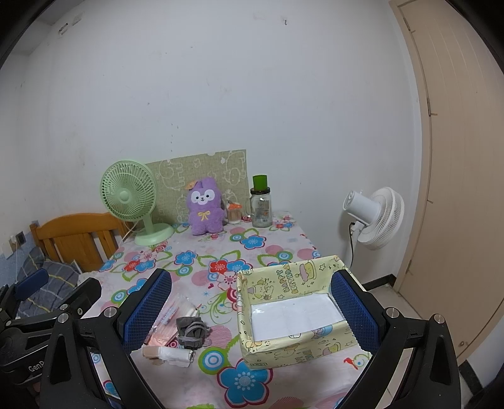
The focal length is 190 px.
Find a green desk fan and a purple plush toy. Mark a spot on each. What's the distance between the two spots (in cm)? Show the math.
Green desk fan: pixel (128, 191), depth ≈ 52.7 cm
Purple plush toy: pixel (203, 198), depth ≈ 70.5 cm
Gap in the image plane ≈ 21.5 cm
Depth gap = 70.5 − 52.7 = 17.8 cm
Total distance = √(gap in the image plane² + depth gap²) = √(21.5² + 17.8²) = 27.9 cm
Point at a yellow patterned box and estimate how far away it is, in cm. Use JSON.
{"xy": [265, 287], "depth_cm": 34.2}
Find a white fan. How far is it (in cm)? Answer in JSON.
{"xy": [378, 215], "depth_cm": 68.4}
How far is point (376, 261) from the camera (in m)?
1.068
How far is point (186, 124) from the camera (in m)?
0.684
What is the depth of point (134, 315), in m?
0.065
